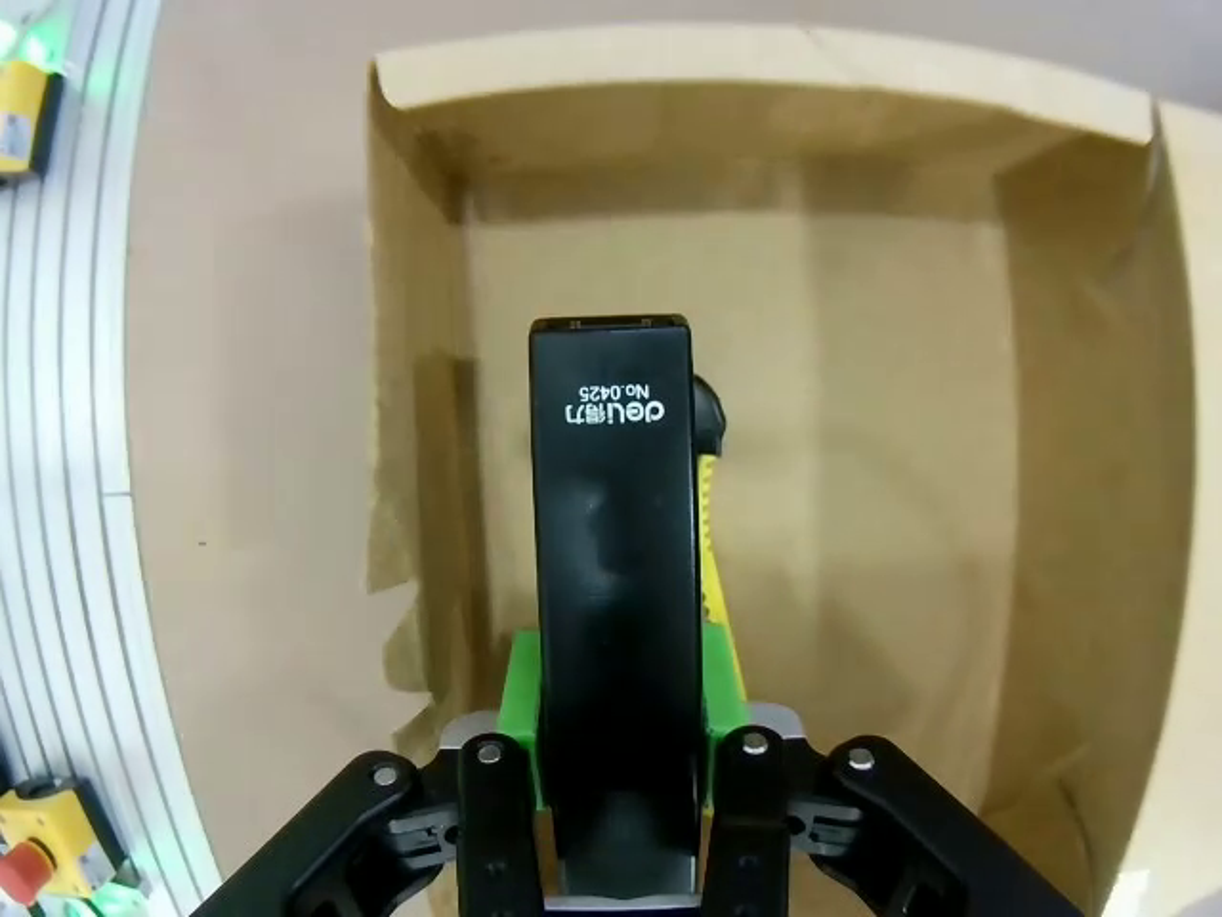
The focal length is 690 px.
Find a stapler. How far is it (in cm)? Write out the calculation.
Position in the image: (611, 575)
Edge pixels: (540, 608), (700, 605)
Apparent size = √((700 − 540)² + (608 − 605)²) = 160 px
Physical size ≈ 2.6 cm
Distance from the camera = focal length × physical size ÷ apparent size = 690 × 2.6 ÷ 160 = 11.2 cm
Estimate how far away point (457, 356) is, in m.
0.196
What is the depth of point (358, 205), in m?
0.198
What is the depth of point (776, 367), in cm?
20.3
